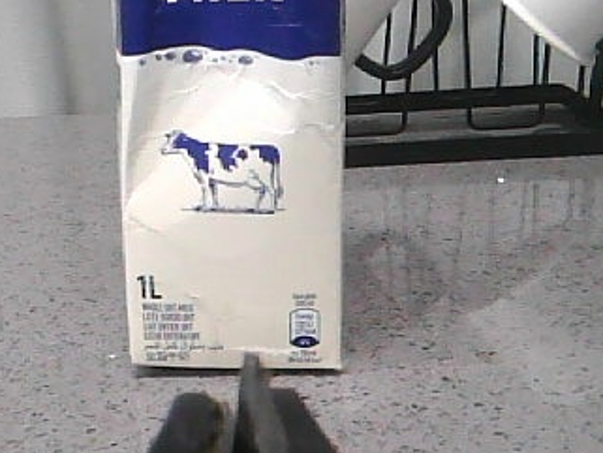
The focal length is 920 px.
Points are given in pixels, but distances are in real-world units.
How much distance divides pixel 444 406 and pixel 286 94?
11.2 cm

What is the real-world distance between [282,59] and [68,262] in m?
0.190

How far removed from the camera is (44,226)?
0.471m

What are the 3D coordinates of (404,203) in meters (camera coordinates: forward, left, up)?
(0.487, -0.054, 0.012)

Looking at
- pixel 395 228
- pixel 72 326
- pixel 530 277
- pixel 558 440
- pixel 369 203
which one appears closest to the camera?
pixel 558 440

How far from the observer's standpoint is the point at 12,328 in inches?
14.22

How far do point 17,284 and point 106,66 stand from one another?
1.122ft

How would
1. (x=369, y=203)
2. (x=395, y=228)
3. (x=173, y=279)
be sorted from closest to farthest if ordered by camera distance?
(x=173, y=279)
(x=395, y=228)
(x=369, y=203)

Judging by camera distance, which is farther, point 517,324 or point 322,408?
point 517,324

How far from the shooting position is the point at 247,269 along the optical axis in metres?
0.305

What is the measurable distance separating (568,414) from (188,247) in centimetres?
13.2

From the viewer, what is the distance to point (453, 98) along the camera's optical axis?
0.660m

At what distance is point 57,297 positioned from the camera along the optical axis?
387 mm

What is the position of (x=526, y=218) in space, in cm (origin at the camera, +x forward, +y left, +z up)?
(46.2, -11.0, 0.4)

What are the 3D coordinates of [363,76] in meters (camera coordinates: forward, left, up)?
(0.662, -0.044, 0.107)

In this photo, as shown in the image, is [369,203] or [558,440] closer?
[558,440]

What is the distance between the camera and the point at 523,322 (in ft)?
1.176

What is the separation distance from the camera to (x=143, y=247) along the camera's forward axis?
0.303m

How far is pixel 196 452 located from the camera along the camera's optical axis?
100 millimetres

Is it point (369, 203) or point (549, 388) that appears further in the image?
point (369, 203)

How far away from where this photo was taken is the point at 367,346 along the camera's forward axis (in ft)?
1.117

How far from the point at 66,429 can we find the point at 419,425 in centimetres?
11.3

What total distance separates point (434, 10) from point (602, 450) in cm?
31.3
